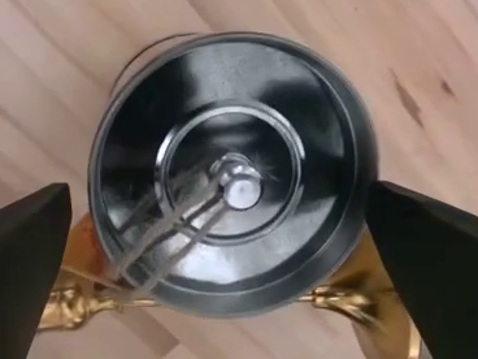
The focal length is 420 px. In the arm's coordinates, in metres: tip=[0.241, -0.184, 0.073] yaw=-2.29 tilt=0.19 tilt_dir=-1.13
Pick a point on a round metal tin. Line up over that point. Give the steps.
Round metal tin: at (233, 172)
Going straight down, the gripper lands at: (222, 198)
Error right in the image ≈ 0.002 m
Error up in the image ≈ 0.008 m
Image right, in the arm's axes = (cos(yaw), sin(yaw)) = (cos(-2.29), sin(-2.29)) = (-0.659, -0.752)
Image up, in the arm's axes = (-sin(yaw), cos(yaw)) = (0.752, -0.659)
Move = error right × image right + error up × image up = 0.002 × (-0.659, -0.752) + 0.008 × (0.752, -0.659) = (0.005, -0.007) m
Target = tip + move = (0.241, -0.184) + (0.005, -0.007) = (0.246, -0.191) m
Distance to move = √(0.005² + (-0.007)²) = 0.009 m
Lined up before the move (within 0.02 m)? 0.009 < 0.02, so yes
